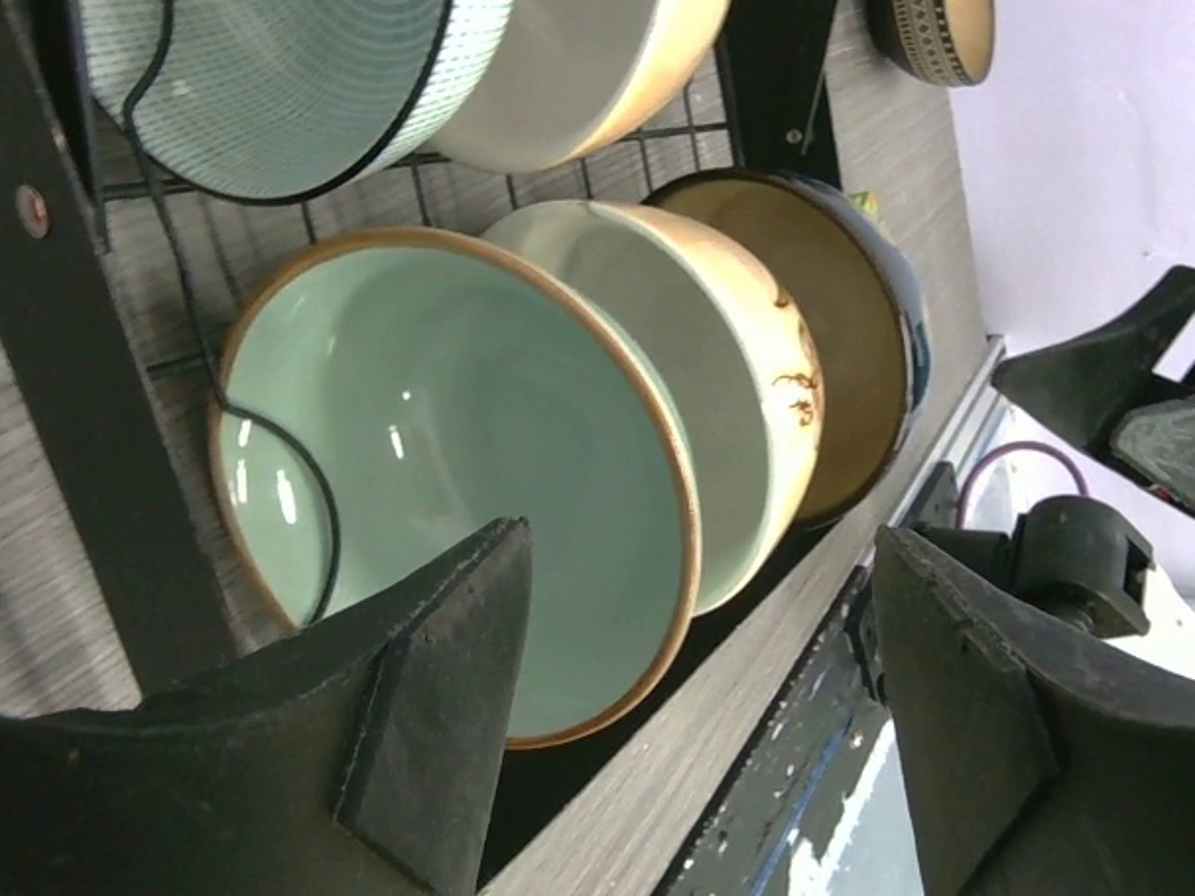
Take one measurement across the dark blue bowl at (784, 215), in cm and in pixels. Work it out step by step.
Actual size ~ 9.9 cm
Opposite edges: (747, 170), (889, 467)
Size in the image = sqrt((889 - 747)**2 + (467 - 170)**2) = 329 px
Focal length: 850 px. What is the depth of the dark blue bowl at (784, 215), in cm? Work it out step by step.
Distance from the camera = focal length * actual size / size in the image = 850 * 9.9 / 329 = 25.6 cm
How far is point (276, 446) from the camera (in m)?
0.205
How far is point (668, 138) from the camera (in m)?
0.365
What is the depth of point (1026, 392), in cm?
37.8
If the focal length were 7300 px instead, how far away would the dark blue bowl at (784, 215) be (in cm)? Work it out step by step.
Distance from the camera = focal length * actual size / size in the image = 7300 * 9.9 / 329 = 219.7 cm
